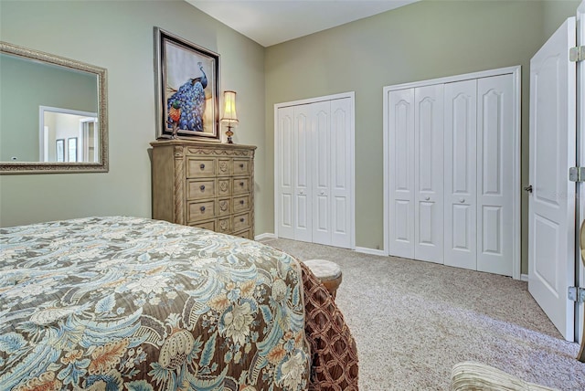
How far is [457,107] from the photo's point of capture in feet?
10.7

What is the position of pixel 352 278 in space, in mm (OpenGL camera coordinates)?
(602, -832, -2986)

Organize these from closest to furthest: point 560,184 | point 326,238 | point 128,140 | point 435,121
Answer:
point 560,184
point 128,140
point 435,121
point 326,238

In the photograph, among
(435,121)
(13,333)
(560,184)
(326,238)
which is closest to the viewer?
(13,333)

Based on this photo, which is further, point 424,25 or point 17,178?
point 424,25

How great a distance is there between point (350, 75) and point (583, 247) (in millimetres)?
3098

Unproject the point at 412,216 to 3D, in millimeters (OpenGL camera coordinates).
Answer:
(1448, -259, -3578)

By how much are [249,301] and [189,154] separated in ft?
7.48

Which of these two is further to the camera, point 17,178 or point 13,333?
point 17,178

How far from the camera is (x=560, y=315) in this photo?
1.93 metres

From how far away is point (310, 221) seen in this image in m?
4.45

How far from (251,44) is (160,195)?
282cm

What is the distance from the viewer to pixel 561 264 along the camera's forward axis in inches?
76.8

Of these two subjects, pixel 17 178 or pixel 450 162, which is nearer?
pixel 17 178

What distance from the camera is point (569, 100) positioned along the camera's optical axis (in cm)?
187

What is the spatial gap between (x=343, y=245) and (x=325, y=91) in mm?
2169

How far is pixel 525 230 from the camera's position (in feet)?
9.59

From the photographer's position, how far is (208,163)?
3051 mm

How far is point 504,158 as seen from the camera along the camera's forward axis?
3.01 meters

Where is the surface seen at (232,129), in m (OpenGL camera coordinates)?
(-0.84, 0.93, -4.18)

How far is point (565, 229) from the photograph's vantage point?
6.26ft

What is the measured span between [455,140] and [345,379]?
3.03 meters

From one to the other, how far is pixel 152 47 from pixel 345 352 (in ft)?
10.8
